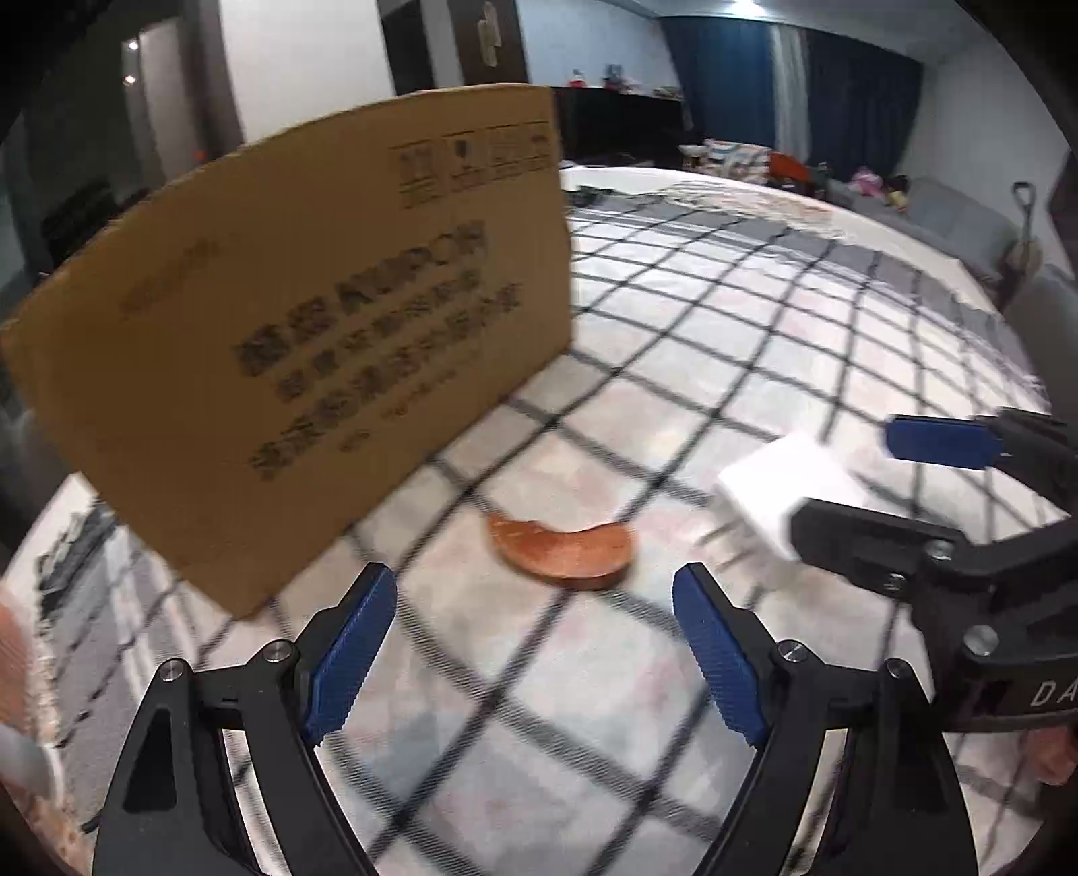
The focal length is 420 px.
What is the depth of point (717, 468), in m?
0.17
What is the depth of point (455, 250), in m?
0.14
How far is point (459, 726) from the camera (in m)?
0.11
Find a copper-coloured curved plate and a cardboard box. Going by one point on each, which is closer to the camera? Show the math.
Copper-coloured curved plate: pixel (593, 558), depth ≈ 13.5 cm
Cardboard box: pixel (260, 348), depth ≈ 10.2 cm
Compare the depths: 10.2 < 13.5
Answer: cardboard box
